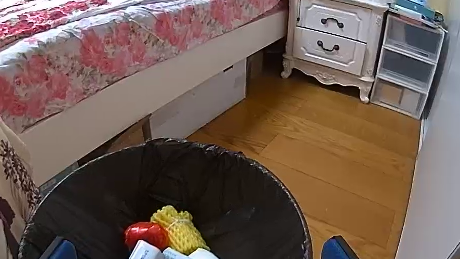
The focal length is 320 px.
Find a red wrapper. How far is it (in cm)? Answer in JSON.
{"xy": [144, 232], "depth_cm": 34.1}
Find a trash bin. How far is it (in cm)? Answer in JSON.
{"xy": [281, 212], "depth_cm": 31.1}
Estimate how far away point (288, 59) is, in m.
1.760
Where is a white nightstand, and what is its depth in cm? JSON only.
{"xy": [333, 37], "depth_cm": 151.3}
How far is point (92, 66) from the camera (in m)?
0.802
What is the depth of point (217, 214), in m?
0.393
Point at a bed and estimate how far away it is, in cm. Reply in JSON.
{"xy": [94, 25], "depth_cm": 75.8}
